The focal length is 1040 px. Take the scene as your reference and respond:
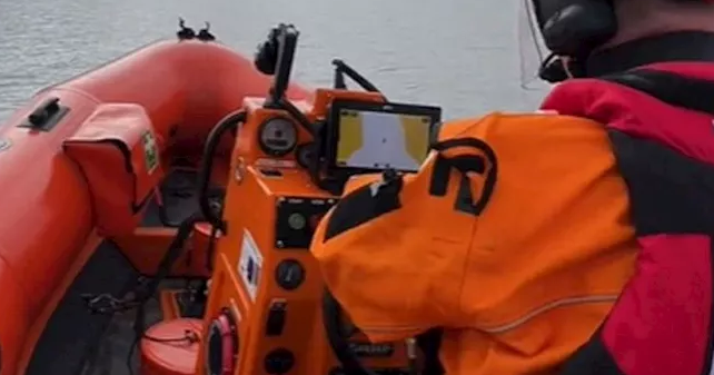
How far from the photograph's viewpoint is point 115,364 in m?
3.14

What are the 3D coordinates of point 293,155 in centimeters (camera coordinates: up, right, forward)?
(7, -14, 221)

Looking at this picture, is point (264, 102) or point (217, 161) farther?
point (217, 161)

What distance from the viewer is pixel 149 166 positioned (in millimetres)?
3222

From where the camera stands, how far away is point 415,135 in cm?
213

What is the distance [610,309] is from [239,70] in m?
3.84

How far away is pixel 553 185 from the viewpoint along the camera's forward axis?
1098mm

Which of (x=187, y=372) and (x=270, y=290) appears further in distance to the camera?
(x=187, y=372)

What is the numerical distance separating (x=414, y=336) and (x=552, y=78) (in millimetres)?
553

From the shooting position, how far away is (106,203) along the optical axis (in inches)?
124

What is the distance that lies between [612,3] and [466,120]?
259mm

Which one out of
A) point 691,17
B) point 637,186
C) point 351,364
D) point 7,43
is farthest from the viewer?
point 7,43

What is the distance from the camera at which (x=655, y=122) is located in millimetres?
1097

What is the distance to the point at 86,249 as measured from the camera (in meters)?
3.43

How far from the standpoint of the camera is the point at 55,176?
116 inches

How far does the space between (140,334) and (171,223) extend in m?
1.23

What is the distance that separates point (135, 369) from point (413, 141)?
4.17ft

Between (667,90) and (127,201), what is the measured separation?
2285 millimetres

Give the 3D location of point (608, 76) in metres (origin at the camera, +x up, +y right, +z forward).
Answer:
(0.13, 0.28, 1.22)

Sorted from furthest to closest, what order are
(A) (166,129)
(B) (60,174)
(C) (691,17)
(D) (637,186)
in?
(A) (166,129) > (B) (60,174) > (C) (691,17) > (D) (637,186)

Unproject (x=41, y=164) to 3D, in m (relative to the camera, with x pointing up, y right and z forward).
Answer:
(0.07, -0.91, 2.95)

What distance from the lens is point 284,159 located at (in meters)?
2.20

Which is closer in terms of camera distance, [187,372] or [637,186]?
[637,186]
